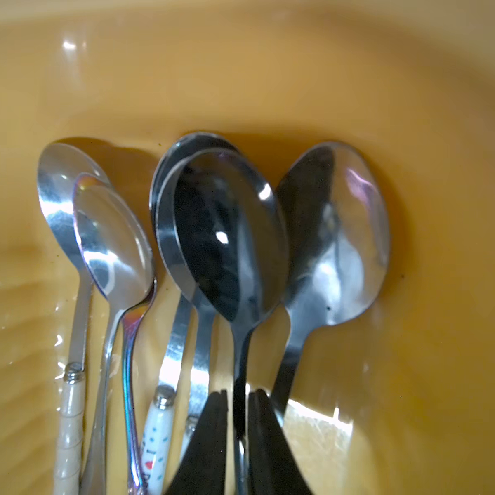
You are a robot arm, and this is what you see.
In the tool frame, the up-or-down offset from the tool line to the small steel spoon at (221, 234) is 2 inches up.
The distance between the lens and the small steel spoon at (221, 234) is 3 inches.
